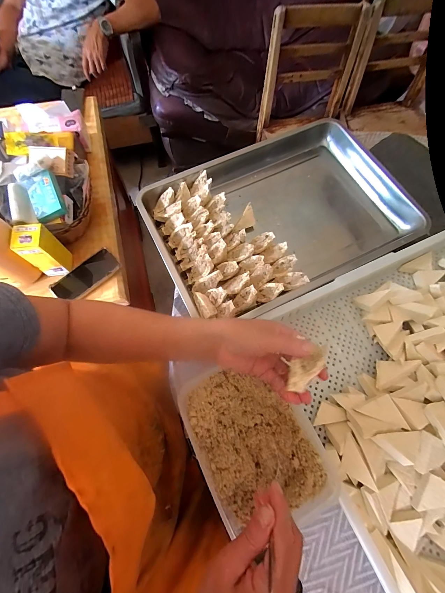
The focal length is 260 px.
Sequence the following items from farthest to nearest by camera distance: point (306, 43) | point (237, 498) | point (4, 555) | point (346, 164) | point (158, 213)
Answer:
point (306, 43) > point (346, 164) > point (158, 213) > point (237, 498) > point (4, 555)

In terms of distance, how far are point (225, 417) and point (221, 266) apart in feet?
0.830

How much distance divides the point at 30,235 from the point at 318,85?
1.396 metres

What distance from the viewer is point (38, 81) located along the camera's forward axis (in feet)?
3.865

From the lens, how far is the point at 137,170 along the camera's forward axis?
4.971 ft

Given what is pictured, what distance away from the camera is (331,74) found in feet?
3.651

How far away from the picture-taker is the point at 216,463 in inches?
13.62

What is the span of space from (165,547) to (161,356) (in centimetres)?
26.2

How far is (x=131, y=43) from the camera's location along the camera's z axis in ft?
3.550

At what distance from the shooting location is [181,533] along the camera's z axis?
0.383 meters

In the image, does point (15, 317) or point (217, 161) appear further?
point (217, 161)

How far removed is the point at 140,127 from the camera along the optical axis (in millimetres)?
1345

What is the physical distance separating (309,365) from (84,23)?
1.726 meters

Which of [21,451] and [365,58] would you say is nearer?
[21,451]

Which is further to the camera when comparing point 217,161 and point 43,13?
point 43,13

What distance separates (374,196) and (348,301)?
0.283 meters

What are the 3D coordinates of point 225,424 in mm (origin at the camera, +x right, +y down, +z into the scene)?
(5, 182, 368)

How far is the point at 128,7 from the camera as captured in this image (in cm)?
98.2

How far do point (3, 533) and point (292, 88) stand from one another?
5.360 ft

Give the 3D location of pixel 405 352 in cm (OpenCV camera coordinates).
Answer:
(28.7, 8.8, 40.6)

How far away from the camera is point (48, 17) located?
3.745 ft

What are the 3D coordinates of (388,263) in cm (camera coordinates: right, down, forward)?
(29.7, -5.9, 46.1)

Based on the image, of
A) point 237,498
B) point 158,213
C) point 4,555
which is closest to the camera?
point 4,555
